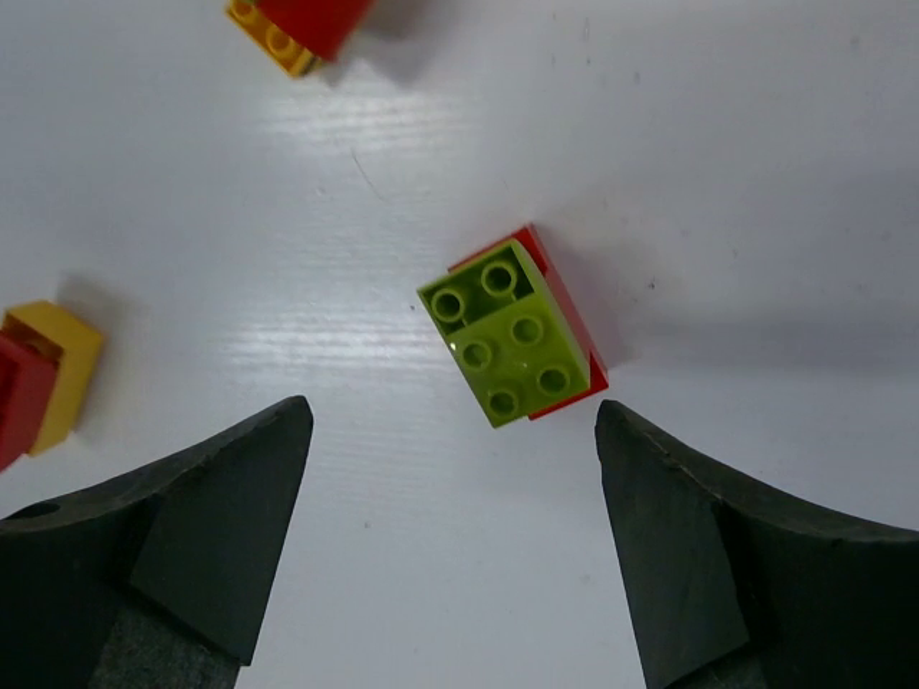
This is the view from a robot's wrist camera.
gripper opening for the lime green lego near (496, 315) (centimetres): 3
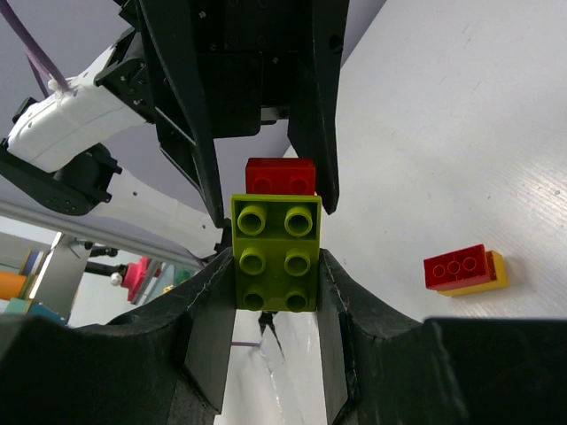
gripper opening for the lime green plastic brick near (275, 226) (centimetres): 3
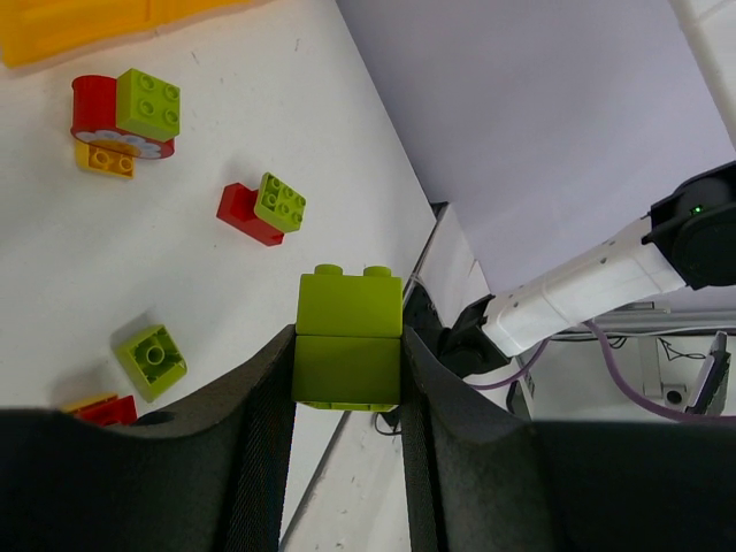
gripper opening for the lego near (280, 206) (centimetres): 4
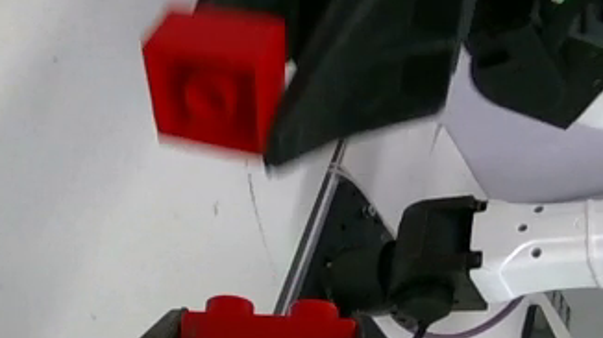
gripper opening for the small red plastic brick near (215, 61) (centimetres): 4
